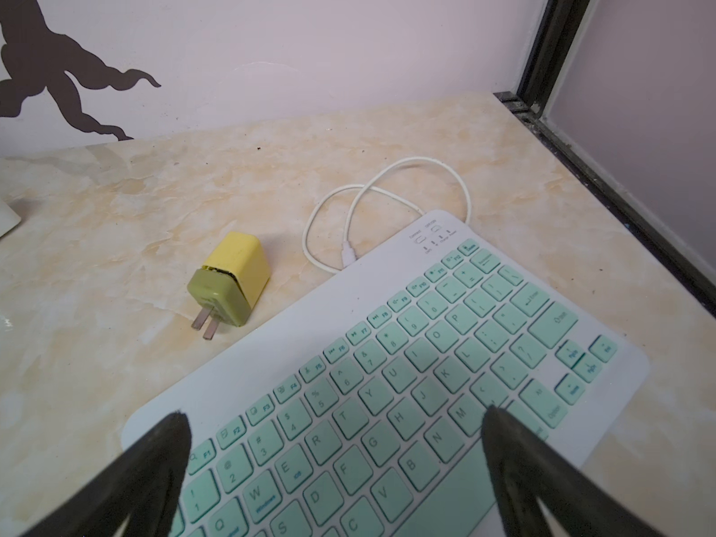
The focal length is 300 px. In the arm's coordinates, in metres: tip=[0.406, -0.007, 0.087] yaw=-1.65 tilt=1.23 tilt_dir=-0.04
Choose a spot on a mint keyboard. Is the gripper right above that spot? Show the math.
Mint keyboard: at (427, 354)
Going straight down, the gripper lands at: (349, 479)
Error right in the image ≈ 0.049 m
Error up in the image ≈ 0.058 m
Image right, in the arm's axes = (cos(yaw), sin(yaw)) = (cos(-1.65), sin(-1.65)) = (-0.079, -0.997)
Image up, in the arm's axes = (-sin(yaw), cos(yaw)) = (0.997, -0.079)
Move = error right × image right + error up × image up = 0.049 × (-0.079, -0.997) + 0.058 × (0.997, -0.079) = (0.054, -0.053) m
Goal = tip + move = (0.406, -0.007) + (0.054, -0.053) = (0.460, -0.060) m
Length of the move = √(0.054² + (-0.053)²) = 0.076 m
Lined up (within 0.02 m)? 0.076 ≥ 0.02, so no
